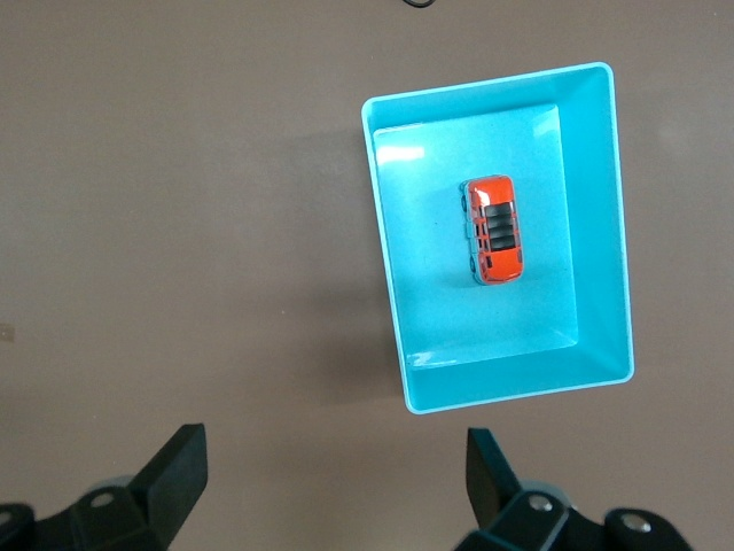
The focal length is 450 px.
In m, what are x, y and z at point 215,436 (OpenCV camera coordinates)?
(-0.201, 0.207, 0.572)

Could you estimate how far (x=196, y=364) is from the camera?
21.97 inches

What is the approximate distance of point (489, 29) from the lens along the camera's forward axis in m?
0.505

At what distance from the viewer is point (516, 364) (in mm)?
539

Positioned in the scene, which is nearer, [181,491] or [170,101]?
[181,491]

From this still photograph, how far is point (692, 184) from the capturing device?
1.743 ft

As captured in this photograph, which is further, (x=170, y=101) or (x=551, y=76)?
(x=170, y=101)

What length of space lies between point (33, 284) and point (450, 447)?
562 millimetres

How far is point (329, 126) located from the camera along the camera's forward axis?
0.519 metres

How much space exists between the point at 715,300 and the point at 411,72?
470 millimetres

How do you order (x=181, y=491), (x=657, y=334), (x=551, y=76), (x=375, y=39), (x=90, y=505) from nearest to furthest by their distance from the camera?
(x=90, y=505), (x=181, y=491), (x=551, y=76), (x=375, y=39), (x=657, y=334)

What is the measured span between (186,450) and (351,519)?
0.532 meters

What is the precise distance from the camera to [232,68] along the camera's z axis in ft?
1.668

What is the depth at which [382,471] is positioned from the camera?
1.907 ft

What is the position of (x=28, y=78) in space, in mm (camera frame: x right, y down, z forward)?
(-394, -229, 508)

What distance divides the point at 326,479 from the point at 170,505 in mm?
502

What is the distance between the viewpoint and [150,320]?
1.803 ft

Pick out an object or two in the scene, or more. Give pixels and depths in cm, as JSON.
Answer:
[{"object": "bus", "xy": [493, 230], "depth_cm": 48.3}]
